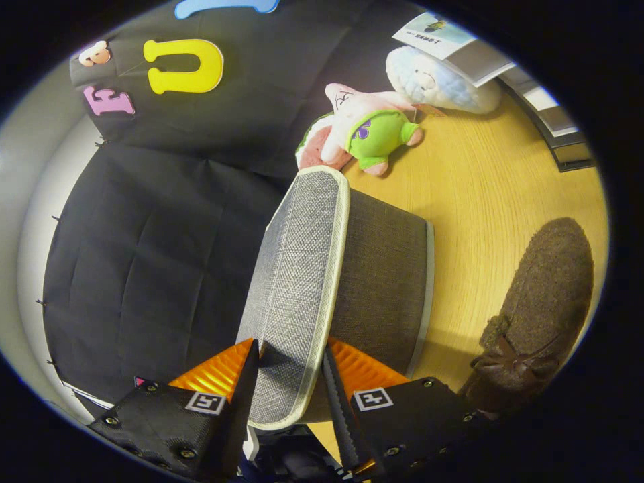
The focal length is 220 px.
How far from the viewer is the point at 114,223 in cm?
71.1

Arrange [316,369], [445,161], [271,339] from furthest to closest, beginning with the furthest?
[445,161] > [271,339] > [316,369]

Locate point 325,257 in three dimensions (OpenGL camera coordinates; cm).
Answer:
(0.2, -1.1, -13.7)

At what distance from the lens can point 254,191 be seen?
1.027 meters

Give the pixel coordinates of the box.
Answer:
(386, 282)

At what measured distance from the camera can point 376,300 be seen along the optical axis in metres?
0.181

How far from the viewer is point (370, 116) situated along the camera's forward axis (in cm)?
28.3

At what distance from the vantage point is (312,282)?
0.443 feet

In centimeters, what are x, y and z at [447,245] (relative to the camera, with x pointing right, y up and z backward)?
(14.7, -0.3, -22.9)

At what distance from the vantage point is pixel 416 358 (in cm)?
20.0

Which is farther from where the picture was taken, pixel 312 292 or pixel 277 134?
pixel 277 134

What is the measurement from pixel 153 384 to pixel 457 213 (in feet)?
1.001

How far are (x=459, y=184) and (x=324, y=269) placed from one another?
218 mm

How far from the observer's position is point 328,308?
4.86 inches

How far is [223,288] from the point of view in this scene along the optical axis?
0.878 meters

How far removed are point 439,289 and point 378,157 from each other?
263 millimetres

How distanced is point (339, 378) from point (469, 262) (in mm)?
187

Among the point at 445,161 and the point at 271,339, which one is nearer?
the point at 271,339
